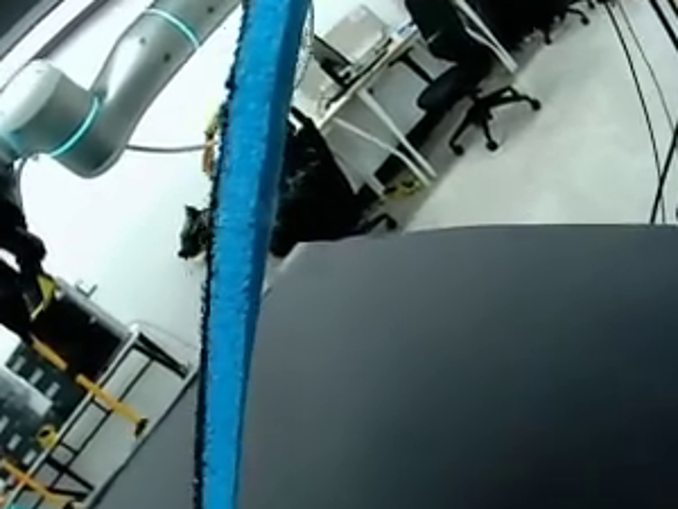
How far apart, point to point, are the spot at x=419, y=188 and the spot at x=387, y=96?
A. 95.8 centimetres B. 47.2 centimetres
A
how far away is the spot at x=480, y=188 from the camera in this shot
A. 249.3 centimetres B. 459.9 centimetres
A
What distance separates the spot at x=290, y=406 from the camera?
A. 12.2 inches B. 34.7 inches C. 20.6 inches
C
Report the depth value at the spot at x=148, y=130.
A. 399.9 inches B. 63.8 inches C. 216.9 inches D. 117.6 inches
D
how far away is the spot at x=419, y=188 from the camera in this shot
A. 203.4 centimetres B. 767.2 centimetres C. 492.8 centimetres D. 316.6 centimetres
D
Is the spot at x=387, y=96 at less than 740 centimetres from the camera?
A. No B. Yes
B
